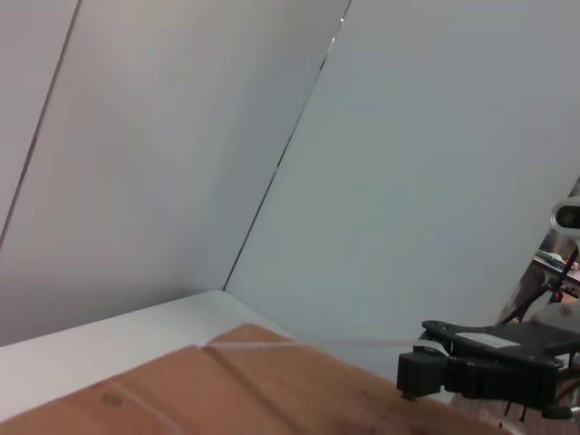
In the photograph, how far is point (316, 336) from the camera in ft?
2.914

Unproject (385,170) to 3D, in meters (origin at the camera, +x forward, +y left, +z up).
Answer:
(0.819, -0.151, 0.073)

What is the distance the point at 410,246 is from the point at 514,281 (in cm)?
14.5

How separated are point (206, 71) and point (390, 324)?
45.1 cm

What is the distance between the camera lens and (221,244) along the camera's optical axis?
90.0 cm

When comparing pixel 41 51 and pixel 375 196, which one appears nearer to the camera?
pixel 41 51

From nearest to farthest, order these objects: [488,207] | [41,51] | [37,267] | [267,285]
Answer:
[41,51] → [37,267] → [488,207] → [267,285]

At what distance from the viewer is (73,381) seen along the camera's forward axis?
576 millimetres

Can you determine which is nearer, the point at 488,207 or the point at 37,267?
the point at 37,267

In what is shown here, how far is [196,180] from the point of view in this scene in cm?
78.3

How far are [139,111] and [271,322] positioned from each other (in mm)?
425

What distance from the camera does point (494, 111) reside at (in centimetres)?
74.7

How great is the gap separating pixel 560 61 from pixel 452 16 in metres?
0.153

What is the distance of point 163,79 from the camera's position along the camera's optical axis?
2.165 feet

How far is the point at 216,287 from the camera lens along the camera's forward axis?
94.9 centimetres

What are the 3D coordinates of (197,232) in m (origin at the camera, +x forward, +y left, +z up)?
(0.840, 0.132, -0.019)

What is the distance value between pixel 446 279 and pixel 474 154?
17.9 cm

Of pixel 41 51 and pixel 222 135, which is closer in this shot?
pixel 41 51

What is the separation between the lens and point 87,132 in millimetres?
620

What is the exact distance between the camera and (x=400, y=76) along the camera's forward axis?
80.1 centimetres

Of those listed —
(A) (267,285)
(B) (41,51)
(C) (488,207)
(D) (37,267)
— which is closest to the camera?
(B) (41,51)

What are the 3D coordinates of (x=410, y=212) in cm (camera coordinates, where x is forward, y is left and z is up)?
(80.5, -18.5, 1.1)

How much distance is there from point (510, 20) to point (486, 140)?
0.515ft
